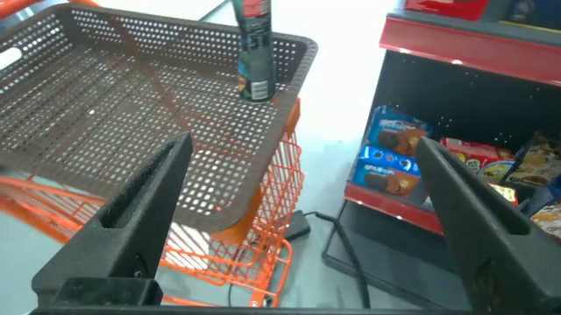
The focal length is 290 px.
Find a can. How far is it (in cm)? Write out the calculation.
Position in the image: (255, 52)
Endpoints: (240, 51), (274, 49)
Size in pixels = √((274 - 240)² + (51 - 49)²) = 34 px
True size ≈ 5.2 cm
Distance = focal length × true size / size in pixels = 290 × 5.2 / 34 = 44.4 cm
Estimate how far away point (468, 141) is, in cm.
69.5
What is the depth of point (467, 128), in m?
0.714
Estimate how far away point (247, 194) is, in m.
0.308
